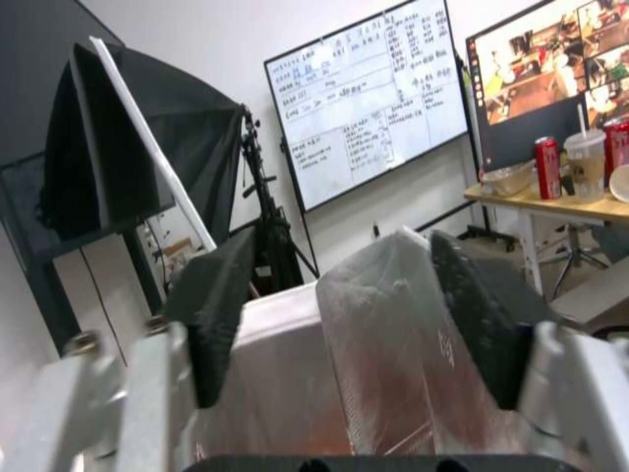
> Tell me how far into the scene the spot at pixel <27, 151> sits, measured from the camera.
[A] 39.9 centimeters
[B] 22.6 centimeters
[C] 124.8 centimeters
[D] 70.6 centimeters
D
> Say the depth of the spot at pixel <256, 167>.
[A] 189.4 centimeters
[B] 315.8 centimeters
A
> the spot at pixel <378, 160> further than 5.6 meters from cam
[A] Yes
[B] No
B
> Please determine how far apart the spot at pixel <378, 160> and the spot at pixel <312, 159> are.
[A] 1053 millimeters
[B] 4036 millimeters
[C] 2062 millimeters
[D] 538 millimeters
D
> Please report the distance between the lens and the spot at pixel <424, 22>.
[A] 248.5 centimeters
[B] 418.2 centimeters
A
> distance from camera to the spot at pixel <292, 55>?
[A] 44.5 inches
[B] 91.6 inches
B
